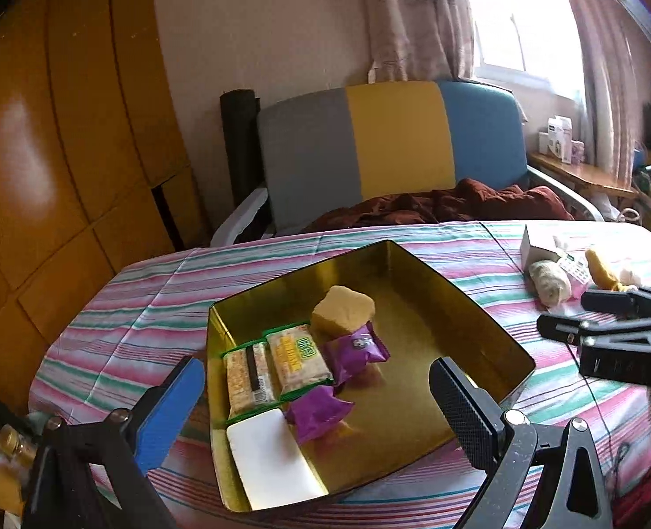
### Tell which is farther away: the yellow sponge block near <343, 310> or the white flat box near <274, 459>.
yellow sponge block

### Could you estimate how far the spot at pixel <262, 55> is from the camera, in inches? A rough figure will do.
39

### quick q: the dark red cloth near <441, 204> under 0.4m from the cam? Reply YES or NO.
NO

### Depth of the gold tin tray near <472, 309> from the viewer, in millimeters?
252

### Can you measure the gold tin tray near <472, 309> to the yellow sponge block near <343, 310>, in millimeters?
146

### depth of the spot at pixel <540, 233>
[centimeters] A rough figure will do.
35

